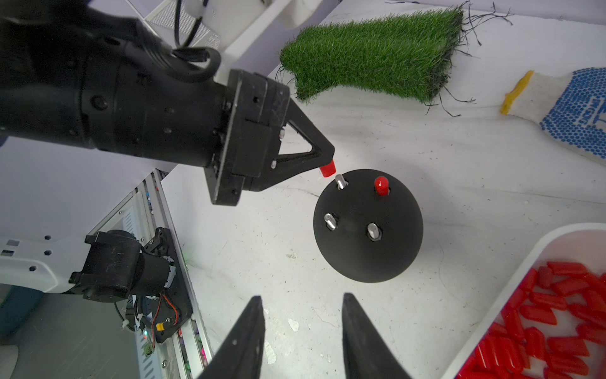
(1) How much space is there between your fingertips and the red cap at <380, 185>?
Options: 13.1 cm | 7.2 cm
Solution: 13.1 cm
